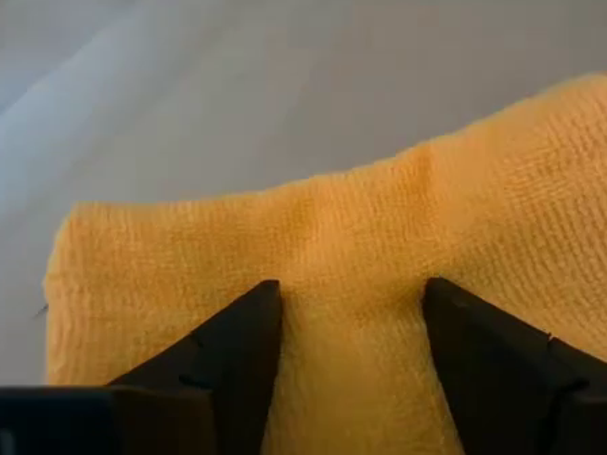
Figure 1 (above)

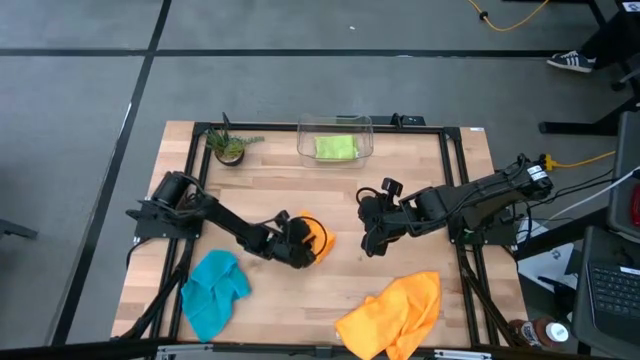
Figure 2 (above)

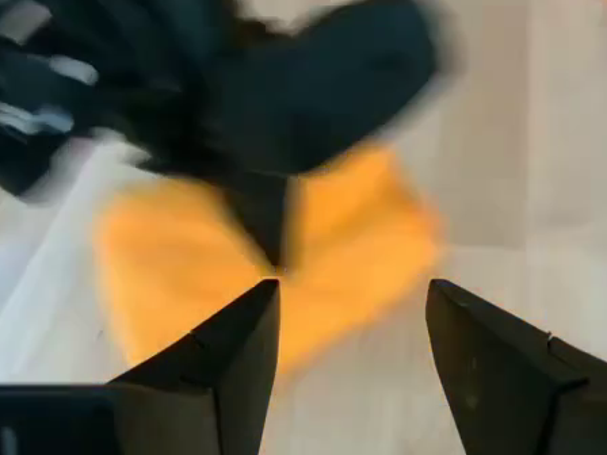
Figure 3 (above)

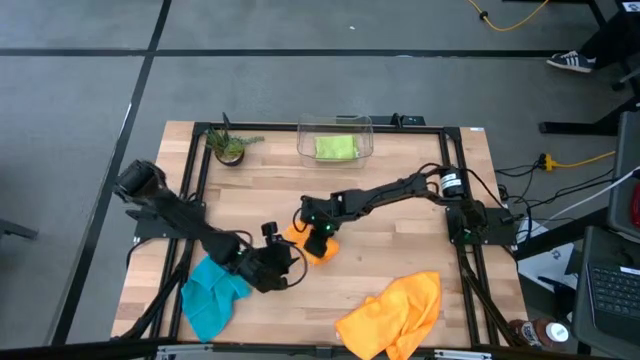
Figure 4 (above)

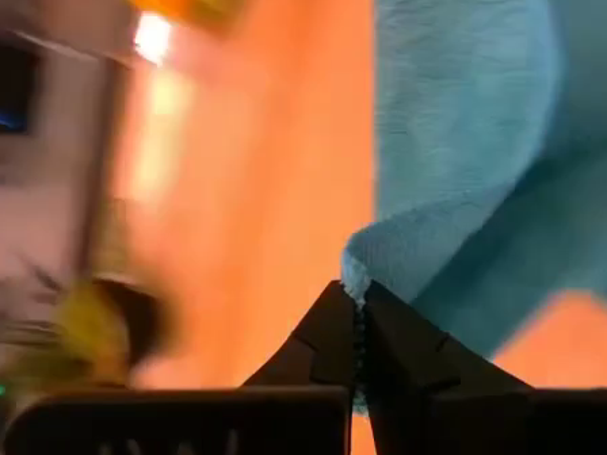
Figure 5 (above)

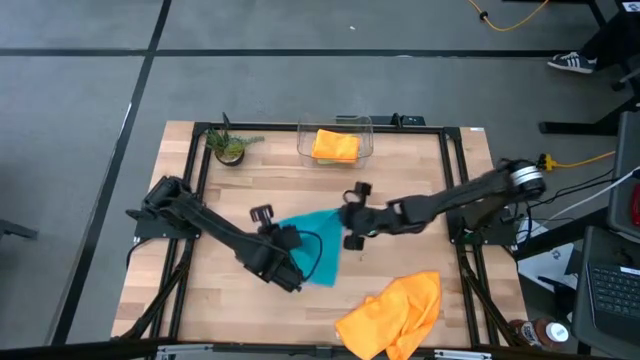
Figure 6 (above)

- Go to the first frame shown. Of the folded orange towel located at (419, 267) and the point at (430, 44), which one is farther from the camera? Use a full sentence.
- Of the point at (430, 44) and the folded orange towel located at (419, 267), the one with the larger depth is the point at (430, 44).
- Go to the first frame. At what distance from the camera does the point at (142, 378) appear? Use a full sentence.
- Seen from the camera, the point at (142, 378) lies at a depth of 0.063 metres.
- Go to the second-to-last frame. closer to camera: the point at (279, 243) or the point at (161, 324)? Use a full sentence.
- Checking the point at (279, 243) against the point at (161, 324), the one with less depth is the point at (279, 243).
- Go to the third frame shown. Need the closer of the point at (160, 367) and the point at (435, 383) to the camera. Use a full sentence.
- Of the point at (160, 367) and the point at (435, 383), the lower depth value goes to the point at (160, 367).
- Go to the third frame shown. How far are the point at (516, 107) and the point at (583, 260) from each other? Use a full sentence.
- The direct distance between the point at (516, 107) and the point at (583, 260) works out to 0.099 metres.
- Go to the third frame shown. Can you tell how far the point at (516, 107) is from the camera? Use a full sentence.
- The estimated depth of the point at (516, 107) from the camera is 0.248 metres.
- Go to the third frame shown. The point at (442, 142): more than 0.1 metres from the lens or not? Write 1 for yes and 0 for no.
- 1
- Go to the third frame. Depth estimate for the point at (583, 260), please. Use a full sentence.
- The point at (583, 260) sits 0.196 metres from the camera.
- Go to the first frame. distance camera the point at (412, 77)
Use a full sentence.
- Judging by eye, the point at (412, 77) is 0.142 metres from the camera.
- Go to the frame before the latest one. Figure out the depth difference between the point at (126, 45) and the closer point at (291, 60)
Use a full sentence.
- The point at (126, 45) sits deeper in the scene than the point at (291, 60), by 0.123 metres.
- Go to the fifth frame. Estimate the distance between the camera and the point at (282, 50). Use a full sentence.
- The distance from the camera to the point at (282, 50) comes out to 0.327 metres.
